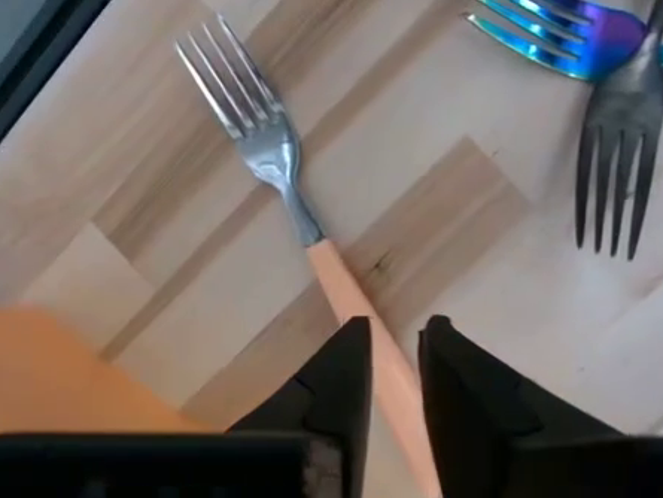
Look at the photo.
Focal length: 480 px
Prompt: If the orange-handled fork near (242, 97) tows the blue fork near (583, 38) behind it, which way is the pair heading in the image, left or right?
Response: left

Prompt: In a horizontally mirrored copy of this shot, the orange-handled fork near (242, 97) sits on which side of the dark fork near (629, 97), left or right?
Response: right

